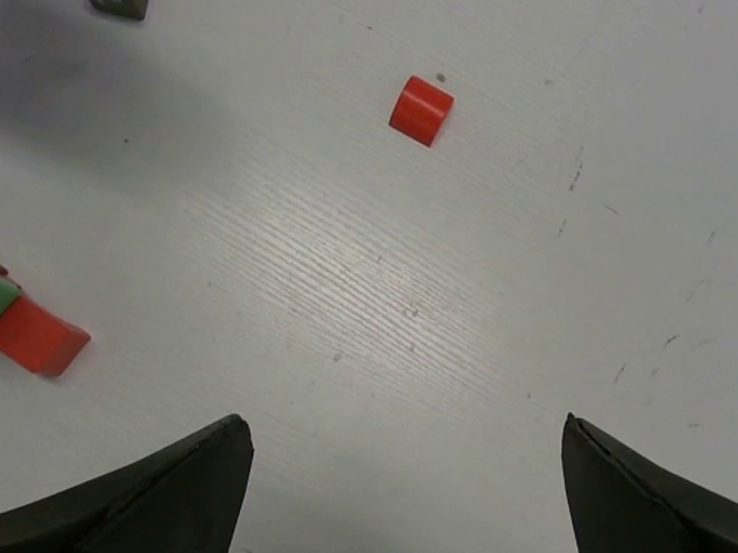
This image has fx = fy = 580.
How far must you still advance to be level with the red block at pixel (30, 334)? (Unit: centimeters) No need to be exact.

About 13cm, forward only.

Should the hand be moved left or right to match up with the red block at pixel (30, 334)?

The red block at pixel (30, 334)? left.

